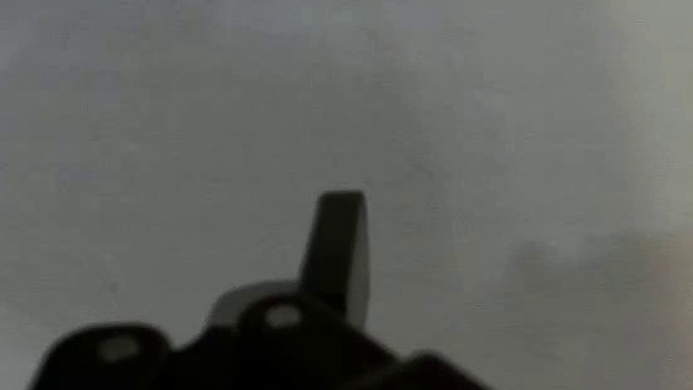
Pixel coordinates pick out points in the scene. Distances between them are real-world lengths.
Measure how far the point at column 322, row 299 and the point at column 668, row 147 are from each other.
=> About 20.6 cm
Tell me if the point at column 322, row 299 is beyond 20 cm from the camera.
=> No
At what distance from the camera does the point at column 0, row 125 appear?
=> About 36.9 cm
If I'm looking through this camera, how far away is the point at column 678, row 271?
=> About 28.8 cm
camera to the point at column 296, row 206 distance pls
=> About 34.4 cm
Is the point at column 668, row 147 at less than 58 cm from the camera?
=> Yes
